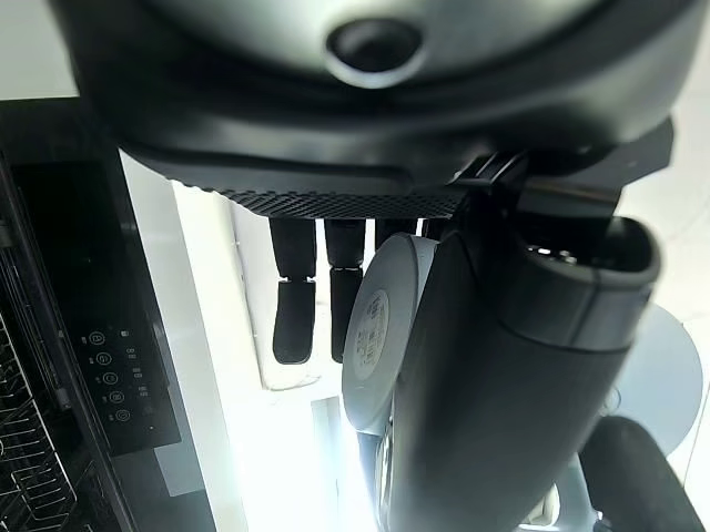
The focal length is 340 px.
the point at (252,316) depth (cm)	75
the point at (581,183) depth (cm)	5
the point at (28,361) depth (cm)	37
the point at (287,134) depth (cm)	5
the point at (31,326) depth (cm)	36
the point at (49,482) depth (cm)	42
range to the point at (600,387) (cm)	6
